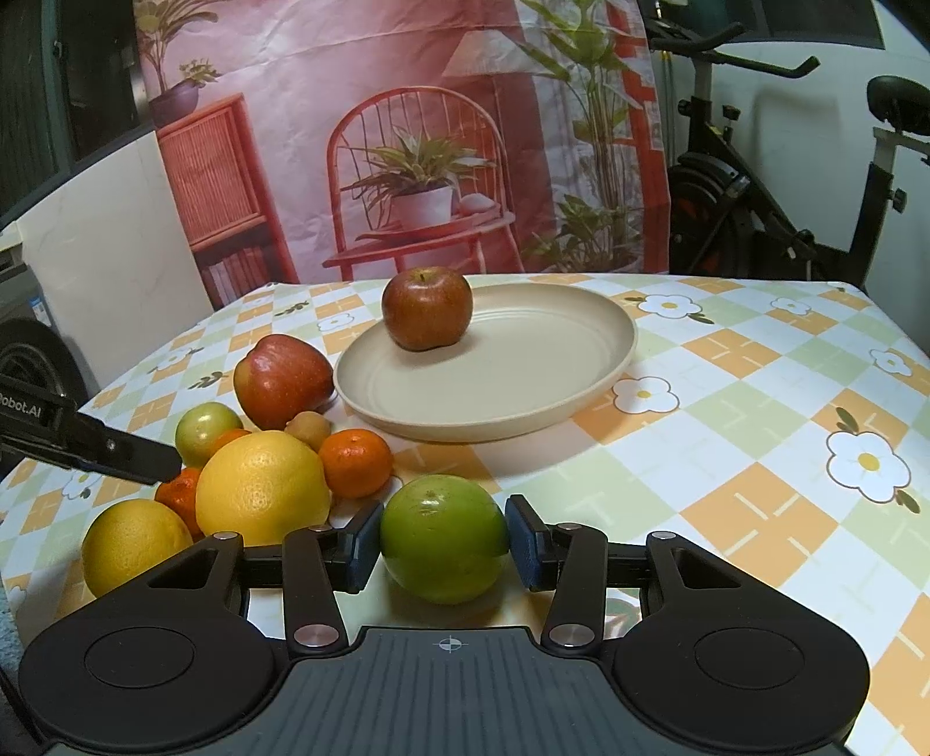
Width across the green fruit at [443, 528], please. ~37 mm
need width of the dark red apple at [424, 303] ~65 mm
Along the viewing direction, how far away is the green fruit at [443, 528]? ~116 mm
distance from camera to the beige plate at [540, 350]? ~288 mm
